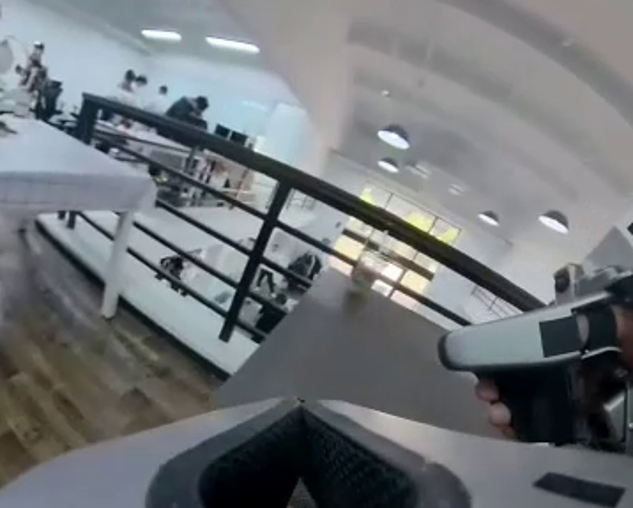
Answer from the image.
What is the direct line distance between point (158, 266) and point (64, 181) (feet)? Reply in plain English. I'd say 2.5 feet.
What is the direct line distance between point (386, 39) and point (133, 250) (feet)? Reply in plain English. I'd say 16.3 feet.
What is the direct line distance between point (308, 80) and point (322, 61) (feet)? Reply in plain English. I'd say 1.5 feet.
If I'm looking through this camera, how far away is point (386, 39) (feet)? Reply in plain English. Somewhere near 12.7 feet.
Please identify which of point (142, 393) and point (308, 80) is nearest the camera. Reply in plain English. Point (142, 393).
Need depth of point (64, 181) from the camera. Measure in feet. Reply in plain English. Roughly 2.1 feet.
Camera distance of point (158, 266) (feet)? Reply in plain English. Its depth is about 4.4 feet.
